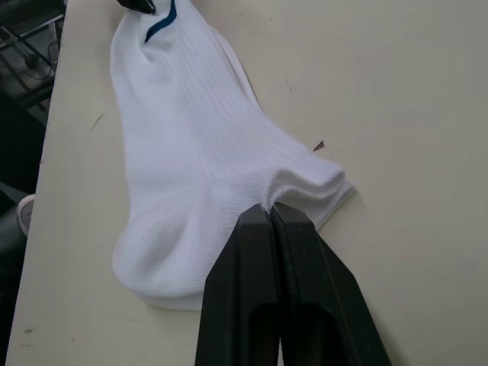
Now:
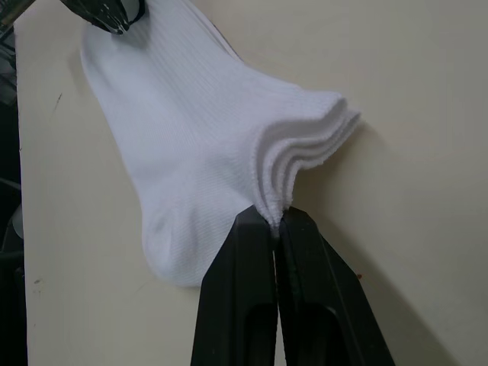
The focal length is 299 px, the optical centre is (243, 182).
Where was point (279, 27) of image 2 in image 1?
[368, 105]
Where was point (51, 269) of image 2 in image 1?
[49, 316]
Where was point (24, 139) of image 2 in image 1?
[46, 151]
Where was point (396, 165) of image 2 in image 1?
out of view
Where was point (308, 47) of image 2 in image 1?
[402, 134]
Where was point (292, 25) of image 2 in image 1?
[383, 106]
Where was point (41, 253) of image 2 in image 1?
[40, 292]
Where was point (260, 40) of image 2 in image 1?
[345, 113]
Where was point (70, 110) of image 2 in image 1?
[109, 132]
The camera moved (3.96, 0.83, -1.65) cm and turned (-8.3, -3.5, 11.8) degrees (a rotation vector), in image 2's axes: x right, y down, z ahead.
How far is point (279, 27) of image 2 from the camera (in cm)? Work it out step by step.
Match in image 1: (368, 105)
Lens distortion: small
With the camera's turn undone = (368, 105) rotated by (8.3, 3.5, -11.8) degrees = (373, 25)
Parallax in x = 373 - 279 = 94 px
Pixels from centre = 373 - 243 = 130 px
Depth = (focal length · move right - pixels from centre · move ahead) / parallax = (299 · 3.96 - 130 · (-1.65)) / 94 = (1184.04 - (-214.5)) / 94 = 1398.54 / 94 = 14.9 cm
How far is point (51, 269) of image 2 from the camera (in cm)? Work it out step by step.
Match in image 1: (49, 316)
Lens distortion: small
With the camera's turn undone = (49, 316) rotated by (8.3, 3.5, -11.8) degrees = (108, 295)
Parallax in x = 108 - 51 = 57 px
Pixels from centre = 108 - 243 = -135 px
Depth = (focal length · move right - pixels from centre · move ahead) / parallax = (299 · 3.96 - (-135) · (-1.65)) / 57 = (1184.04 - 222.75) / 57 = 961.29 / 57 = 16.9 cm
